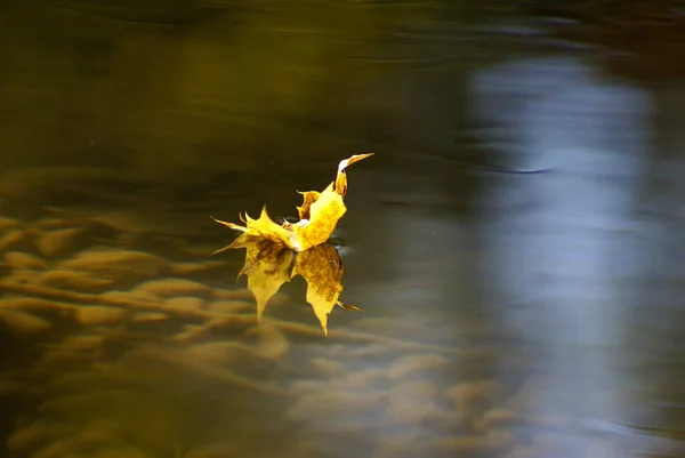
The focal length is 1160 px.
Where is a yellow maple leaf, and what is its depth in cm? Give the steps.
Pixel: (308, 214)
Opposite edges: (250, 234), (372, 154)
Apparent size = sqrt((372 - 250)^2 + (234 - 154)^2) = 146 px
Actual size: about 9.5 cm
Distance from the camera = focal length * actual size / apparent size = 1160 * 9.5 / 146 = 75.5 cm
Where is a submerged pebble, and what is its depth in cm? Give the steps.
Pixel: (117, 264)
Opposite edges: (61, 263), (167, 266)
Apparent size = sqrt((167 - 61)^2 + (266 - 263)^2) = 106 px
Actual size: about 6.6 cm
Distance from the camera = focal length * actual size / apparent size = 1160 * 6.6 / 106 = 72.2 cm
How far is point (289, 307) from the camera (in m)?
0.688
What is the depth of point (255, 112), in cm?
94.9
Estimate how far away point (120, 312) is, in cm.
67.8
